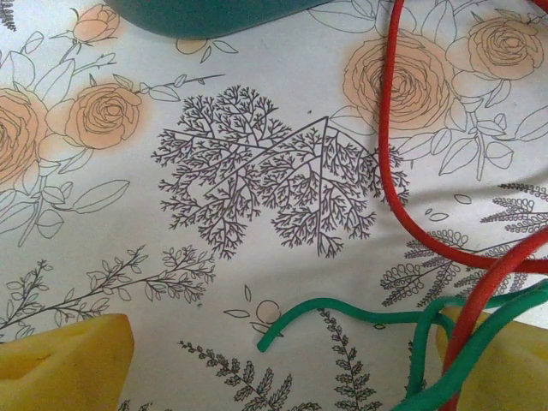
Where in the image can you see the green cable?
(360, 313)

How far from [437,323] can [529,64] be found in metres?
0.098

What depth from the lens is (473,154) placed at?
110 millimetres

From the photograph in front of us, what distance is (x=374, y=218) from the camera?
4.20 inches

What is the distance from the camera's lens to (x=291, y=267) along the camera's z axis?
10.4 cm

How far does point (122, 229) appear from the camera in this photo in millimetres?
109

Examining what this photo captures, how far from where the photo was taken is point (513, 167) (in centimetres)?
10.9

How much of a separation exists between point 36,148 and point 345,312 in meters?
0.119

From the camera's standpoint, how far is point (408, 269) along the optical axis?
0.103m

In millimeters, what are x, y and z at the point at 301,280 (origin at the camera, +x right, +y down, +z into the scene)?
(8, 23, 103)

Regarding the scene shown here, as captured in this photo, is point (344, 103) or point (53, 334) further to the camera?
point (344, 103)

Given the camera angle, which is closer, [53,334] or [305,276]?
[53,334]

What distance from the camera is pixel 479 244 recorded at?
10.4 cm

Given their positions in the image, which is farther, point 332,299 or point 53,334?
point 332,299

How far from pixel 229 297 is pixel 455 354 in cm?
6.2

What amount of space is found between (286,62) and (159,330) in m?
0.101

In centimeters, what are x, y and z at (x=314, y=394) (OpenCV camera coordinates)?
(1.1, 5.4, 9.6)

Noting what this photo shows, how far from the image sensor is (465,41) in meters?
0.120
